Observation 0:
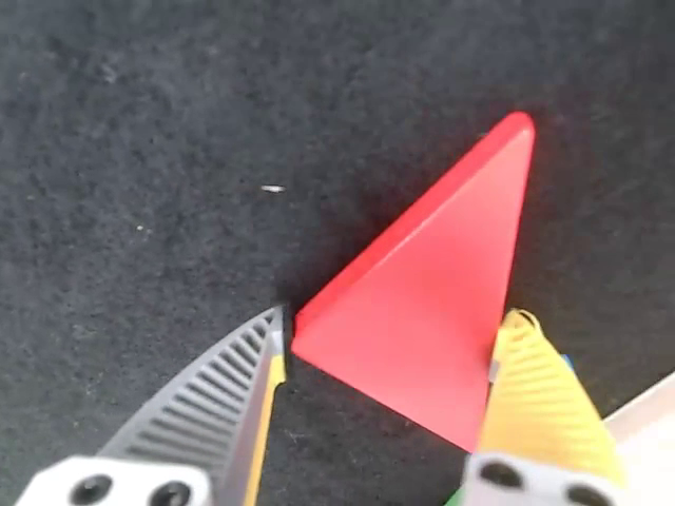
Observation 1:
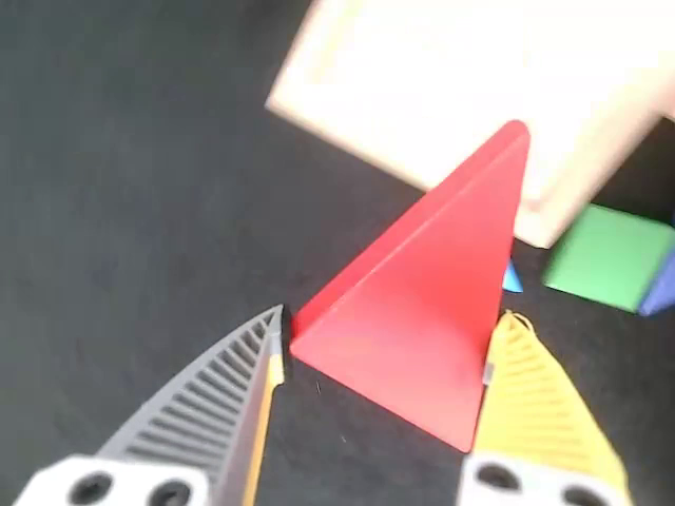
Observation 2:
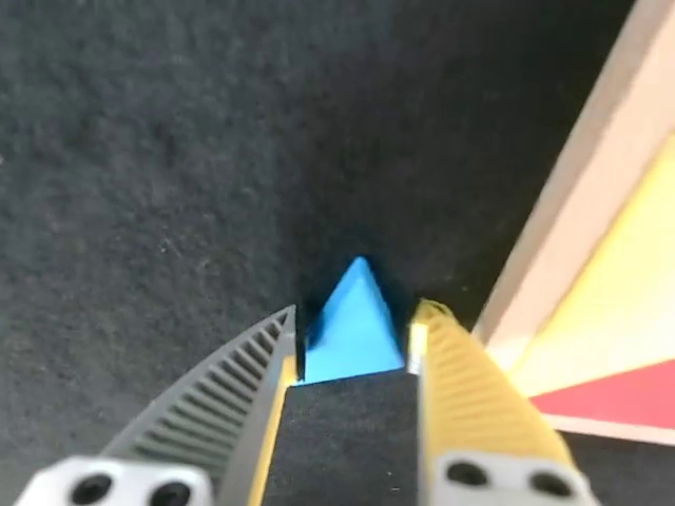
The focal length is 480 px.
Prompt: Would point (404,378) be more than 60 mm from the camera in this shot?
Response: yep

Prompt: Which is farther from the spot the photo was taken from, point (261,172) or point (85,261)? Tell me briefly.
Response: Point (85,261), I'd say.

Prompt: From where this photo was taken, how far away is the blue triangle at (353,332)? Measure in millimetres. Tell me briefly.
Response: Somewhere near 108 mm.

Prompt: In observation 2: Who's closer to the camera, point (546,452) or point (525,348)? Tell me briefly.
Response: Pretty sure it's point (546,452).

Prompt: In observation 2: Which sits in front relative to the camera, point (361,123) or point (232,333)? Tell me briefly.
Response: Closer: point (361,123)

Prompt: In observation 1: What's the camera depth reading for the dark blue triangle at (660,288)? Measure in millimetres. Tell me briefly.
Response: Roughly 186 mm.

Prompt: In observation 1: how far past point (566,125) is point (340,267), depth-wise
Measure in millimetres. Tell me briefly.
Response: Just about 32 mm.

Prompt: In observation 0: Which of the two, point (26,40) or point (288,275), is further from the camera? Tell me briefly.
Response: Point (288,275) is further away.

